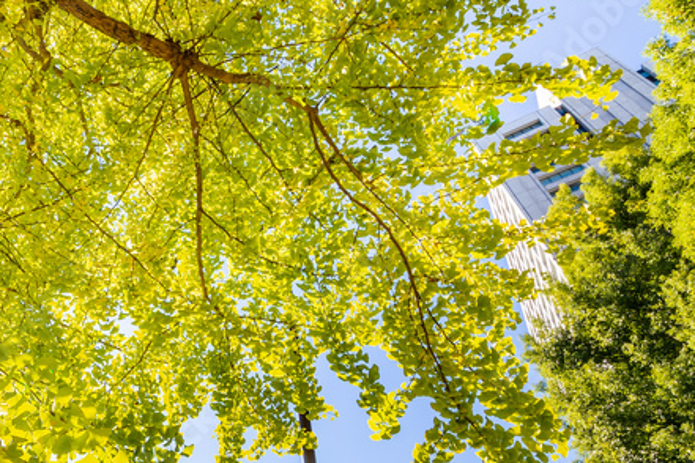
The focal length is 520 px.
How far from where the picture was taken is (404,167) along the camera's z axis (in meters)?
4.17

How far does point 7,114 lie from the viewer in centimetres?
365

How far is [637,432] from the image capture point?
414 inches

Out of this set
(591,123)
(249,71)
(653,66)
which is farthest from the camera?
(591,123)

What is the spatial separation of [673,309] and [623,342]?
1.02 m

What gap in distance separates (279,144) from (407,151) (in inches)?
37.4

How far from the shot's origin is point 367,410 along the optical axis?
3727mm

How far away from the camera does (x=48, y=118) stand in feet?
12.8

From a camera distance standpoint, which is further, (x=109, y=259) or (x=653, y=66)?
(x=653, y=66)

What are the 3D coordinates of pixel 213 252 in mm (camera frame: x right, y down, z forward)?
(-1242, 198, 4485)

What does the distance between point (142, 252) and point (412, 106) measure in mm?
2199

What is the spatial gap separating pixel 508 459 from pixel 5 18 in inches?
175

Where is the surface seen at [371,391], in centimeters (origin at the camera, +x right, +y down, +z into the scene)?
(9, 114, 375)

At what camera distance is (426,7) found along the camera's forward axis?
11.4 ft

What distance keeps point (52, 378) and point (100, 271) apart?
200 centimetres

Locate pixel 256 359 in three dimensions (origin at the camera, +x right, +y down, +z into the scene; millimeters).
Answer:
(-830, 1102, 4304)

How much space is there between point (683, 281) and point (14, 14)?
10657mm

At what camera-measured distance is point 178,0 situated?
139 inches

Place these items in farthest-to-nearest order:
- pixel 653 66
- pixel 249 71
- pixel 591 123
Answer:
pixel 591 123, pixel 653 66, pixel 249 71

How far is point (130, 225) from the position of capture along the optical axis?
14.7 feet

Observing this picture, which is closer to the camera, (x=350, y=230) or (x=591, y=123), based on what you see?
(x=350, y=230)

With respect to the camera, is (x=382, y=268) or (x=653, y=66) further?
(x=653, y=66)

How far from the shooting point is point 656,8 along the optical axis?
1146 cm
